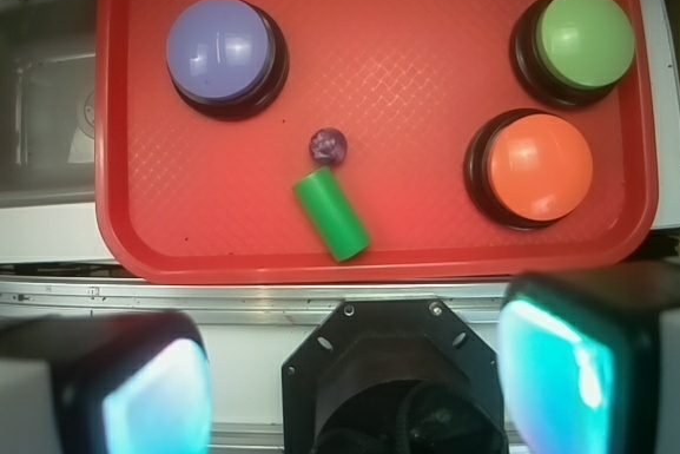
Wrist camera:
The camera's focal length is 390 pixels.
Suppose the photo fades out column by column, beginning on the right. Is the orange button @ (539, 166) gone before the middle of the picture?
Yes
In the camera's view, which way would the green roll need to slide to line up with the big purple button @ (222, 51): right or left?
Left
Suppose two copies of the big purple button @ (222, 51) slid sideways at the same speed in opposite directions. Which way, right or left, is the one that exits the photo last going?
Right
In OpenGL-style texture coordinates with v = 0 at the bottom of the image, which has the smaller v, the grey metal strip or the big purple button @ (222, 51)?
The grey metal strip
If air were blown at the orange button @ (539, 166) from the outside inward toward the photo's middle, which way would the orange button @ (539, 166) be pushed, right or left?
Left
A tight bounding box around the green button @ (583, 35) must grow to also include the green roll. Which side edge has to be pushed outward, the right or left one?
Left
